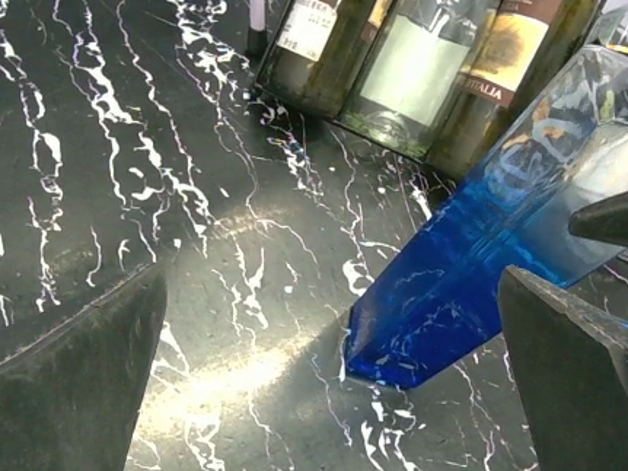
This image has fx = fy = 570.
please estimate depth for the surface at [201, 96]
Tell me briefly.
Somewhere near 50.3 cm.
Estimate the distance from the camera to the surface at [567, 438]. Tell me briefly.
10.7 cm.
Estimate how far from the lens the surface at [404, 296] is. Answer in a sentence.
That's 34.3 cm.
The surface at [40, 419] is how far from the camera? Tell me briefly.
Close to 9.0 cm.
